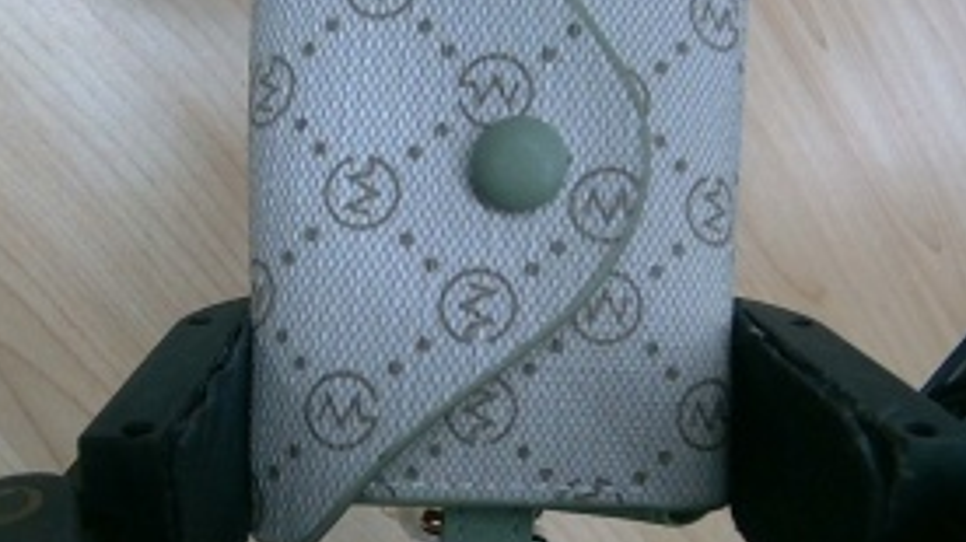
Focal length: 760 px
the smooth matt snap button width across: 1.0 cm.
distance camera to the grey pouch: 8.2 cm.
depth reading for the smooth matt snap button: 8.1 cm.
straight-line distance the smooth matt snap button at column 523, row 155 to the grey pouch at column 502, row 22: 1.5 cm.
